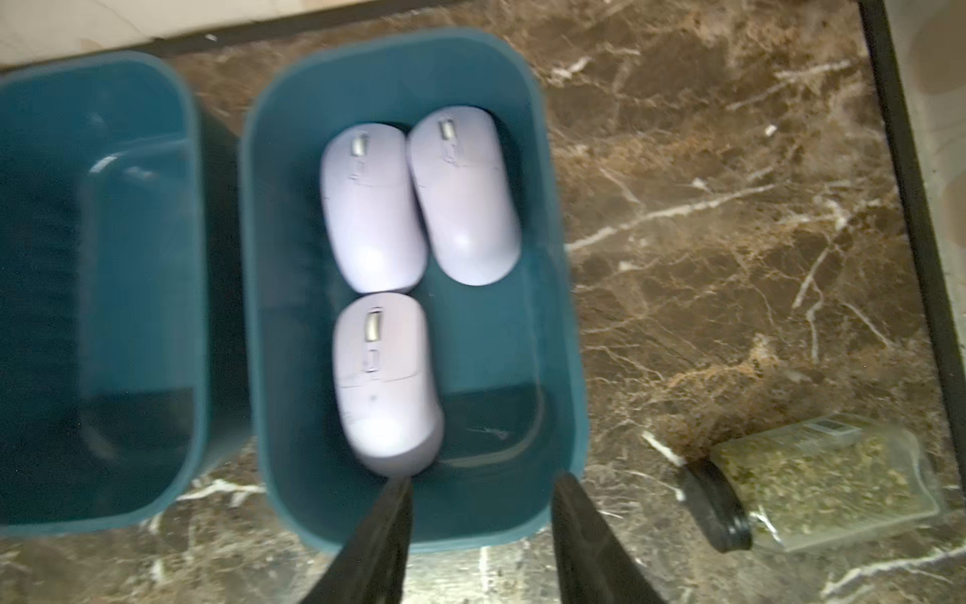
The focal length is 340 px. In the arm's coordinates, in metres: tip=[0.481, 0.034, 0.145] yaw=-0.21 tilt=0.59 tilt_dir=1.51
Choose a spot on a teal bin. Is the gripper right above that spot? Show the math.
Teal bin: pixel (497, 357)
Spot straight below the gripper: (502, 407)
Gap right in the picture ≈ -0.003 m
Gap up in the picture ≈ 0.030 m
Picture right, in the arm's axes = (cos(yaw), sin(yaw)) = (cos(-0.21), sin(-0.21)) = (0.978, -0.208)
Picture up, in the arm's axes = (-sin(yaw), cos(yaw)) = (0.208, 0.978)
Move = gap right × picture right + gap up × picture up = -0.003 × (0.978, -0.208) + 0.030 × (0.208, 0.978) = (0.003, 0.030) m
Target = tip + move = (0.481, 0.034) + (0.003, 0.030) = (0.484, 0.064) m
Length of the move = √(0.003² + 0.030²) = 0.030 m
Lined up (within 0.02 m)? 0.030 ≥ 0.02, so no
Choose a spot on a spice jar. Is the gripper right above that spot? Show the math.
Spice jar: pixel (826, 481)
Spot straight below the gripper: (502, 407)
Gap right in the picture ≈ 0.168 m
Gap up in the picture ≈ -0.027 m
Picture right, in the arm's axes = (cos(yaw), sin(yaw)) = (cos(-0.21), sin(-0.21)) = (0.978, -0.208)
Picture up, in the arm's axes = (-sin(yaw), cos(yaw)) = (0.208, 0.978)
Move = gap right × picture right + gap up × picture up = 0.168 × (0.978, -0.208) + (-0.027) × (0.208, 0.978) = (0.159, -0.061) m
Target = tip + move = (0.481, 0.034) + (0.159, -0.061) = (0.640, -0.027) m
Length of the move = √(0.159² + (-0.061)²) = 0.170 m
Lined up (within 0.02 m)? 0.170 ≥ 0.02, so no
